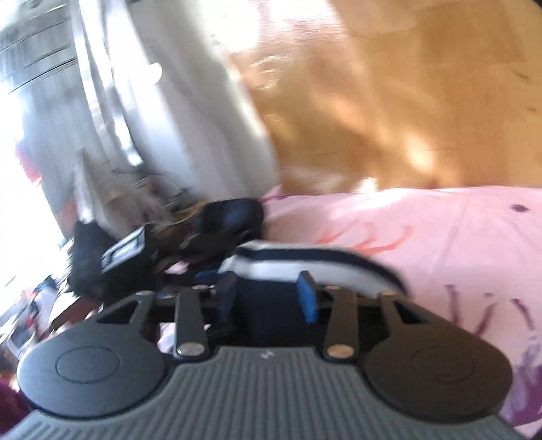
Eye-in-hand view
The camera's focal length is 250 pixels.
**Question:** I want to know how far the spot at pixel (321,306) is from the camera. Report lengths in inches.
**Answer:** It's 4 in away.

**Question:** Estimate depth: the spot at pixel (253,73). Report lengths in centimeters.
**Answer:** It's about 55 cm away.

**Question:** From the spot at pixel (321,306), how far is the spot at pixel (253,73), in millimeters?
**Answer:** Around 631 mm, point to point.

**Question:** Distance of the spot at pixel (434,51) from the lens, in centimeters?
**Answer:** 25 cm.

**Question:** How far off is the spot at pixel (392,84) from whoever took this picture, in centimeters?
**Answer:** 34 cm or so.

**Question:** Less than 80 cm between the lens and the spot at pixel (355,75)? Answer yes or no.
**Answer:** yes

